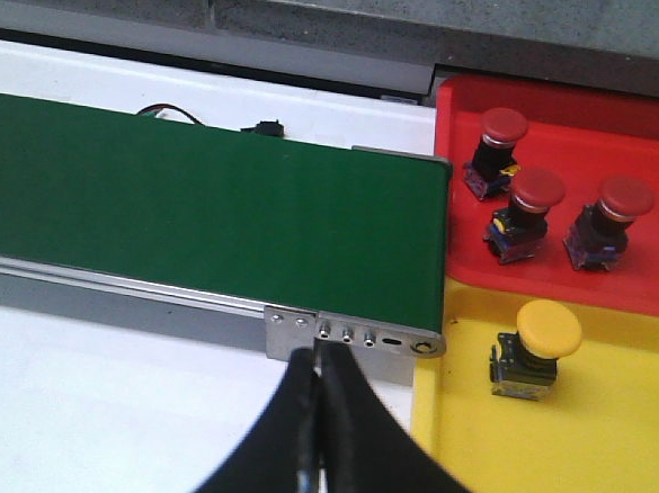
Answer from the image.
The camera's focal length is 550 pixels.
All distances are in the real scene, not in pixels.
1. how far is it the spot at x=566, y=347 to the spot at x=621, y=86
Around 303 millimetres, point to point.
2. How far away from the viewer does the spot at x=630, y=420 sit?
Approximately 384 millimetres.
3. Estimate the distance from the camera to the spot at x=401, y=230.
It's 386 millimetres away.
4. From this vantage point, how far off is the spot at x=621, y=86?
About 513 millimetres from the camera.
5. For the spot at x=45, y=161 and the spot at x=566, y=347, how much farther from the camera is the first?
75 millimetres, approximately.
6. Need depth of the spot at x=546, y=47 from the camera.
496 millimetres, roughly.
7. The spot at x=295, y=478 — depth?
I'd say 69 millimetres.
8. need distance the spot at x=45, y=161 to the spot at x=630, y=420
It's about 448 millimetres.
